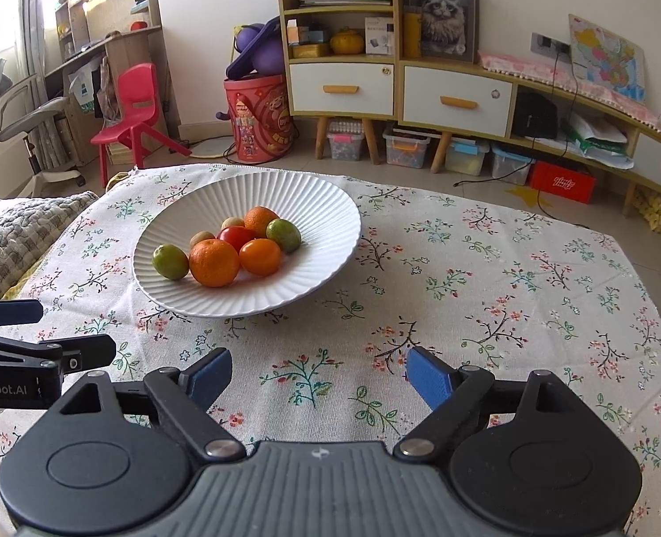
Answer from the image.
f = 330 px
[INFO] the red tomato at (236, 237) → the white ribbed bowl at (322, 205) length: 91mm
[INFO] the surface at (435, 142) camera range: 1082mm
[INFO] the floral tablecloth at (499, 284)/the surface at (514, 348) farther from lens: the floral tablecloth at (499, 284)
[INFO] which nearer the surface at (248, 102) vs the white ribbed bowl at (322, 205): the white ribbed bowl at (322, 205)
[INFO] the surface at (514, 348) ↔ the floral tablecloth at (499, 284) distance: 72mm
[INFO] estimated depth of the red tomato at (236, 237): 282mm
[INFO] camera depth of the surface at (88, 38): 1278mm
